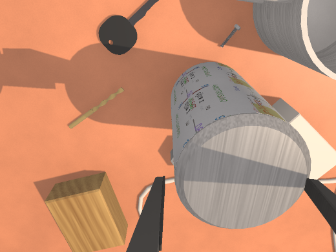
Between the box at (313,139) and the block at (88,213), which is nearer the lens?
box

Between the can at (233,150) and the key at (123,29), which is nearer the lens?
can

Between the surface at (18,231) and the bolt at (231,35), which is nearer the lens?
bolt at (231,35)

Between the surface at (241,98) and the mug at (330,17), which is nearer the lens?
surface at (241,98)

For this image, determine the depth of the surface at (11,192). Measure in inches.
11.0

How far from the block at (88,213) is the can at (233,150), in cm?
18.1

